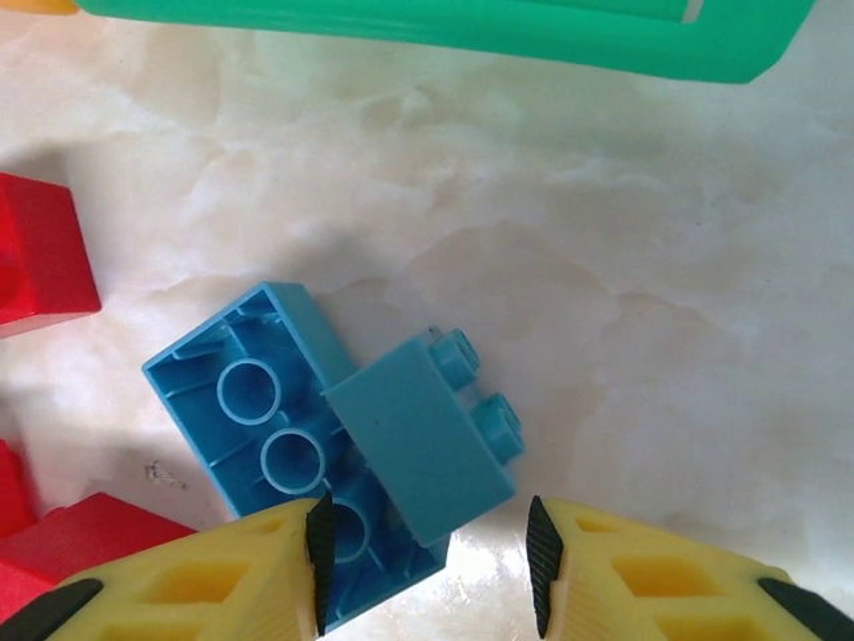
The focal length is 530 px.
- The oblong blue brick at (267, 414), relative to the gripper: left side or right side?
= left
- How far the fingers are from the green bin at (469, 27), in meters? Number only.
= 0.084
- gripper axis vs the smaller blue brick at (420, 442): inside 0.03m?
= Yes.
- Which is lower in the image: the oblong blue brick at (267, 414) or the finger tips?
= The finger tips.
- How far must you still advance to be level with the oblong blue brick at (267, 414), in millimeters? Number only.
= 20
